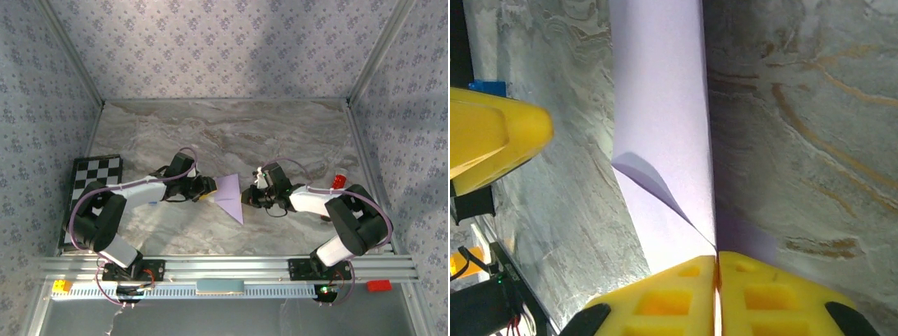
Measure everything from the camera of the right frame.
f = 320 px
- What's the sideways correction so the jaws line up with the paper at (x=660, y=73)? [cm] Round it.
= left 2
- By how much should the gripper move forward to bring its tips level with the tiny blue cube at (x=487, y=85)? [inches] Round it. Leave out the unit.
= 9
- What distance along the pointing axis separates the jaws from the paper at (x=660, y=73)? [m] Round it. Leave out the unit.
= 0.06
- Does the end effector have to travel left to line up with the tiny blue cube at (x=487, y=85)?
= yes
